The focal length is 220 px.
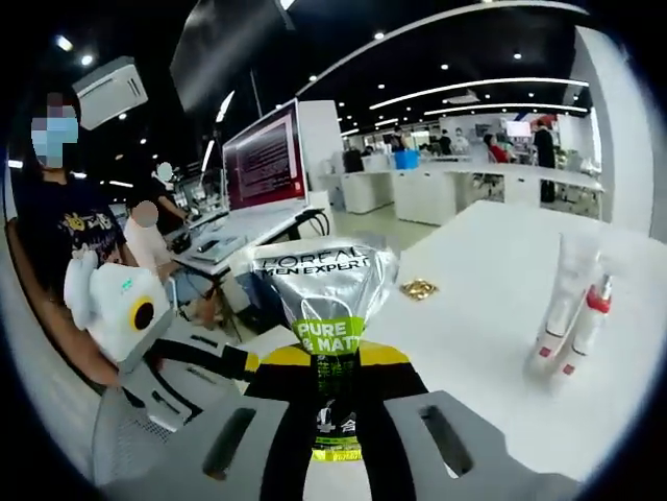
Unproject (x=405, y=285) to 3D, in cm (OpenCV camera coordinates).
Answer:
(14.9, 8.2, 44.7)

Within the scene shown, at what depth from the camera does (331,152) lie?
13.827 feet

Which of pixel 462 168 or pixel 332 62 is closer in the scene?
pixel 462 168

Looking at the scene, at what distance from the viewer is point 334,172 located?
4225 millimetres

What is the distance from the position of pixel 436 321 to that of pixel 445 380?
0.386 ft

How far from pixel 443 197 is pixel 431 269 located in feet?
8.050

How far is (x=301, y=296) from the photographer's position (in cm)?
9.1

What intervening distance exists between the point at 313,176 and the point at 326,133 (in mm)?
993

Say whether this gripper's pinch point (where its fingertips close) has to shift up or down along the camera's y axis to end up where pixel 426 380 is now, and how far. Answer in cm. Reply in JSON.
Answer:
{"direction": "down", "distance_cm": 12.4}

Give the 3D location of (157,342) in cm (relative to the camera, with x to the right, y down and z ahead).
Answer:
(-15.3, 8.3, 13.1)

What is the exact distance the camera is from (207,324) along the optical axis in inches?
53.38

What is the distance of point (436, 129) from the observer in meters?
4.852

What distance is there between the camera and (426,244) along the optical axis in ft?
1.989

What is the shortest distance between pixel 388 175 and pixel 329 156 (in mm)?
1277

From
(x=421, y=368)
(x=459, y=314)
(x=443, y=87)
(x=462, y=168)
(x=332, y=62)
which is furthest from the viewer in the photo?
(x=443, y=87)

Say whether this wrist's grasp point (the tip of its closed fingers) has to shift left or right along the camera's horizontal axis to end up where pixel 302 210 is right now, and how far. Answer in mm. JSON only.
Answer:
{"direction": "left", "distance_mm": 75}

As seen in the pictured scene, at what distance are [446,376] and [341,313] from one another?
0.253m

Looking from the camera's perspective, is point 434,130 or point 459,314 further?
point 434,130

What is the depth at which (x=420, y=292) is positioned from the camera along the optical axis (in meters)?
0.413

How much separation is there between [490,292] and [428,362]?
0.689 feet

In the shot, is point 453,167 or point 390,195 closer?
point 453,167

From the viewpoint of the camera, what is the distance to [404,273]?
0.489 meters

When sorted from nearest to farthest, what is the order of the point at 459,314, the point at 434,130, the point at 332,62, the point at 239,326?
the point at 459,314, the point at 239,326, the point at 332,62, the point at 434,130

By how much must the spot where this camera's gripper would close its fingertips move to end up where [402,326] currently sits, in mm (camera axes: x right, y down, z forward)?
(103, 79, 217)

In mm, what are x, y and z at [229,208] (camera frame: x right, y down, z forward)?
(-335, -122, 639)

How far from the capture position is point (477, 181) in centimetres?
292.2

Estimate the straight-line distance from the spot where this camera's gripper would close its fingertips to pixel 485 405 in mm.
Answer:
226
